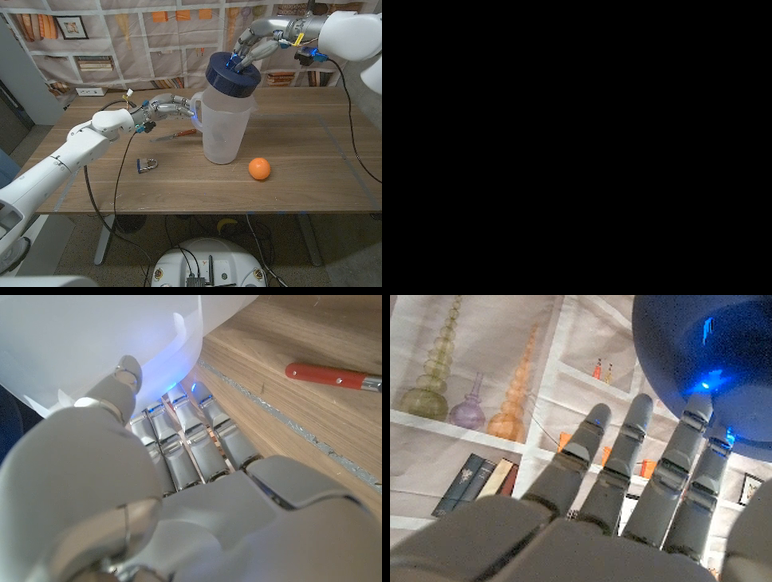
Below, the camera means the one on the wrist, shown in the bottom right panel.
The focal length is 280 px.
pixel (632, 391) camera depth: 63 centimeters
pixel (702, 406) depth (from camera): 13 centimeters
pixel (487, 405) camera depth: 54 centimeters
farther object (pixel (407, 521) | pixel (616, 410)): Pixel (616, 410)
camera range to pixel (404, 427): 50 centimeters
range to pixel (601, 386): 61 centimeters
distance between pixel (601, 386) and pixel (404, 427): 33 centimeters
